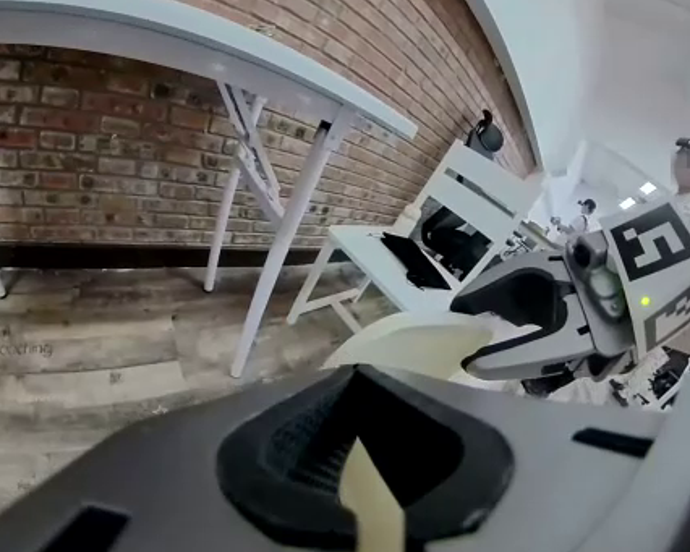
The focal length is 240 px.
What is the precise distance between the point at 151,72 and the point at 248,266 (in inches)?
30.65

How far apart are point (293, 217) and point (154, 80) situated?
537 millimetres

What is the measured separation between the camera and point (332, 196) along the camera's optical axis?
1.011 meters

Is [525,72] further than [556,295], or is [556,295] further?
[525,72]

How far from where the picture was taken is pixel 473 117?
3.640 ft

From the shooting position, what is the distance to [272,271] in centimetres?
43.8

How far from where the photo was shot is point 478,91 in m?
0.976

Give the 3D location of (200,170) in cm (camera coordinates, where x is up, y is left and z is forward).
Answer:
(30.9, 44.7, 63.3)

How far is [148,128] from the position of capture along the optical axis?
0.460 metres

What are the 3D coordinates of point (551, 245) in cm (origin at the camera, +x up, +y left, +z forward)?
(16.7, -144.3, 139.1)

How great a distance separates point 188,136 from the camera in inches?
21.30

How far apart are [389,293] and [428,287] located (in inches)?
6.34

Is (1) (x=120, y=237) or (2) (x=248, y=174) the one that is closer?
(2) (x=248, y=174)

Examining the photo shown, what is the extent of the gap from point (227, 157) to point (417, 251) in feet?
2.226

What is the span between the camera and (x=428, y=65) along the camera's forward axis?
0.739 metres

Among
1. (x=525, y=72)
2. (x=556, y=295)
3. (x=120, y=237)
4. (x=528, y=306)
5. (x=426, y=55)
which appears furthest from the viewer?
(x=525, y=72)

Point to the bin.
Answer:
(421, 343)

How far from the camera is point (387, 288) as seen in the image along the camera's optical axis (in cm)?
56.9
